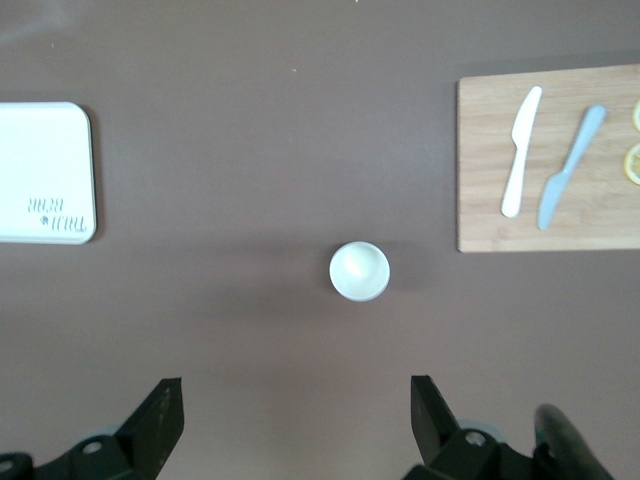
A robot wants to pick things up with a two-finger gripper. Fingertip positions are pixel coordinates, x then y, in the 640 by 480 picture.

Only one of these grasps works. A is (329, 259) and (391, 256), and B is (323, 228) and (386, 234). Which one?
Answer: A

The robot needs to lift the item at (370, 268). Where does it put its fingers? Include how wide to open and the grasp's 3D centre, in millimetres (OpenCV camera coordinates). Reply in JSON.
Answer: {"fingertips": [[329, 261], [391, 268]], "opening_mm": 90, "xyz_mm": [55, 35, 568]}

